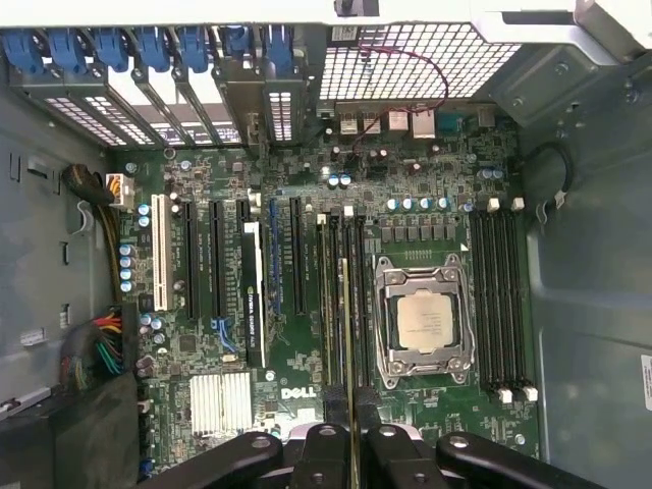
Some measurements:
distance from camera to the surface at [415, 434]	117 millimetres
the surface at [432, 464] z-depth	94 millimetres
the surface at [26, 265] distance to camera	211 millimetres
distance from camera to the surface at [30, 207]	215 millimetres
